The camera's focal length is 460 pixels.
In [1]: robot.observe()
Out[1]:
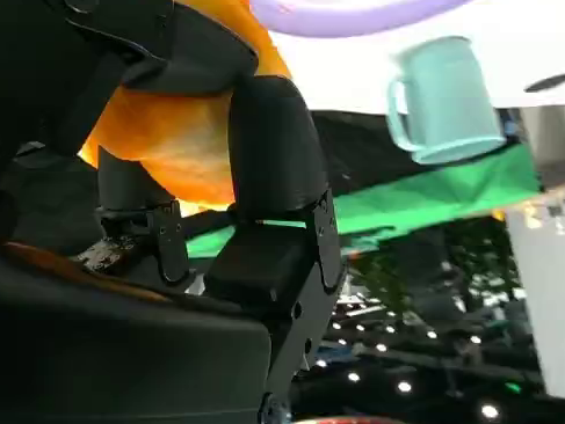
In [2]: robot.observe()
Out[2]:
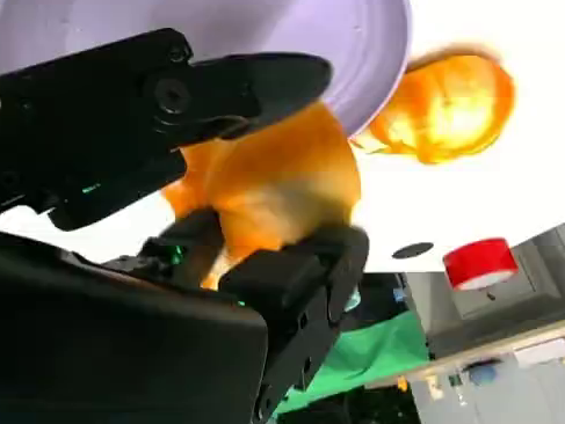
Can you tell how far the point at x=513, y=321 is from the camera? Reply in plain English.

The distance between the camera and the point at x=513, y=321 comes out to 1.87 m.

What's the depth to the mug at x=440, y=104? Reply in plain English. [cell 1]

The mug at x=440, y=104 lies at roughly 0.39 m from the camera.

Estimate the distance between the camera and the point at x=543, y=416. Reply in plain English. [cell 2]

Looking through the camera, the point at x=543, y=416 is about 1.99 m away.

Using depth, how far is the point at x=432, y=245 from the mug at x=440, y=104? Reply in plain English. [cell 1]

The point at x=432, y=245 and the mug at x=440, y=104 sit about 2.12 m from each other.

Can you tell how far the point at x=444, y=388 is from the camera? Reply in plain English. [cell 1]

The distance from the camera to the point at x=444, y=388 is 4.29 m.

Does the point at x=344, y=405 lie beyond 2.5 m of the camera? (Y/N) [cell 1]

Y

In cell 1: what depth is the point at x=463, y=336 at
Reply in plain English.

The z-distance from the camera to the point at x=463, y=336 is 4.34 m.

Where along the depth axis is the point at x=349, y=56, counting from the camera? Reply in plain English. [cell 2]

The scene depth at the point at x=349, y=56 is 0.24 m.

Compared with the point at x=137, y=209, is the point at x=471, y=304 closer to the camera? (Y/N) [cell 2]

N

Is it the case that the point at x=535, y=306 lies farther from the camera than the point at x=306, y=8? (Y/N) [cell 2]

Y

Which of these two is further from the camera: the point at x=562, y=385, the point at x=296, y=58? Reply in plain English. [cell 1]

Comparing how far the point at x=562, y=385 and the point at x=296, y=58 are from the camera, the farther is the point at x=562, y=385.

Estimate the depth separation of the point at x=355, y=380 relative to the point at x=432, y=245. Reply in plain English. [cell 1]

Behind the point at x=432, y=245, at a greater camera distance, sits the point at x=355, y=380, by 1.92 m.

